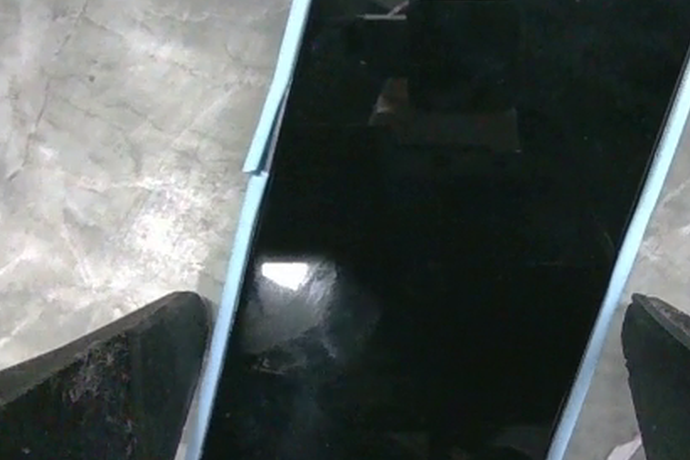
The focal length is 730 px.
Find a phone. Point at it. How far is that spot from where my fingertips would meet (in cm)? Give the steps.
Where the fingertips would meet: at (412, 316), depth ≈ 14.9 cm
Phone: at (504, 17), depth ≈ 13.3 cm
Forward = object depth − fingertip depth = 13.3 − 14.9 = -1.6 cm
Right of the fingertips ≈ 1.7 cm
Down from the fingertips ≈ -5.6 cm
Distance = √(forward² + right² + down²) = √((-1.6)² + 1.7² + (-5.6)²) = 6.1 cm
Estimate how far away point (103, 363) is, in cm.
10.6
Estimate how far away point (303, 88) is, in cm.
13.5
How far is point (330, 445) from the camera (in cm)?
15.3
